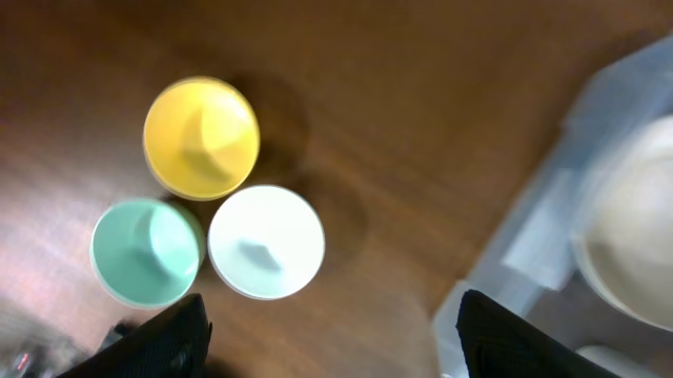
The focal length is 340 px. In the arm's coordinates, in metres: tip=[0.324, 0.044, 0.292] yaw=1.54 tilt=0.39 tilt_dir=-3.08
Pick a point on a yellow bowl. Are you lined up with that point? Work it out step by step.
Yellow bowl: pixel (202, 129)
Where the gripper would land: (347, 202)
Gap right in the image ~ -0.167 m
Gap up in the image ~ 0.082 m
Image right, in the arm's axes = (cos(yaw), sin(yaw)) = (cos(1.54), sin(1.54)) = (0.031, 1.000)
Image up, in the arm's axes = (-sin(yaw), cos(yaw)) = (-1.000, 0.031)
Move = gap right * image right + gap up * image up = -0.167 * (0.031, 1.000) + 0.082 * (-1.000, 0.031) = (-0.087, -0.164) m
New position = tip + move = (0.324, 0.044) + (-0.087, -0.164) = (0.237, -0.120) m
Distance to move = sqrt((-0.087)**2 + (-0.164)**2) = 0.186 m
Lined up (within 0.02 m)? 0.186 >= 0.02, so no
